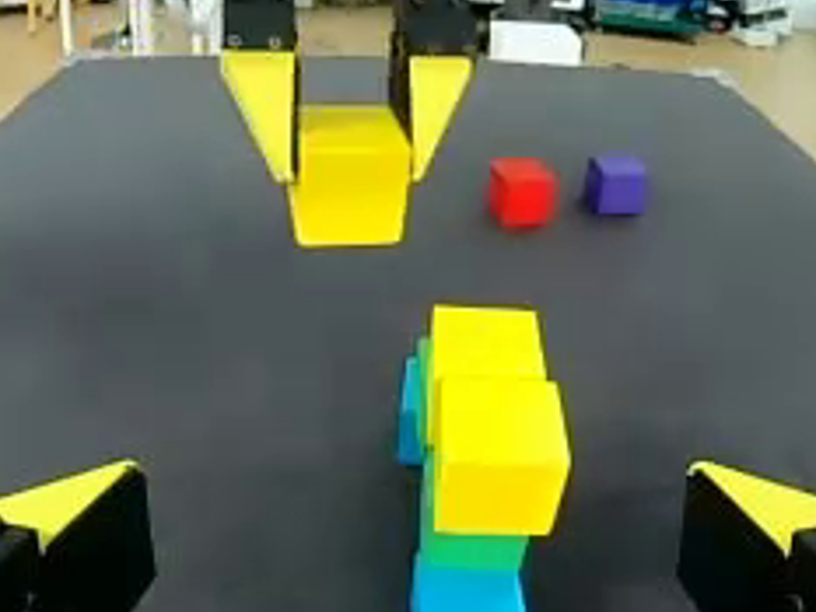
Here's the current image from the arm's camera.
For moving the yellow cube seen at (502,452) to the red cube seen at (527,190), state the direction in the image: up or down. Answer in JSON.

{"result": "up"}

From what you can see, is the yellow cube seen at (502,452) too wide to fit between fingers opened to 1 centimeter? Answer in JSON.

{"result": true}

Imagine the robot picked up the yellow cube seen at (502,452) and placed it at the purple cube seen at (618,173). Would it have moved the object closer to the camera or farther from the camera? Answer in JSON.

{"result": "farther"}

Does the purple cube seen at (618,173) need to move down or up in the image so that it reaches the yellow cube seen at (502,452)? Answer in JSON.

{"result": "down"}

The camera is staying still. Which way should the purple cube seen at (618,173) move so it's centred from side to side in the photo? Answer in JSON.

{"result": "left"}

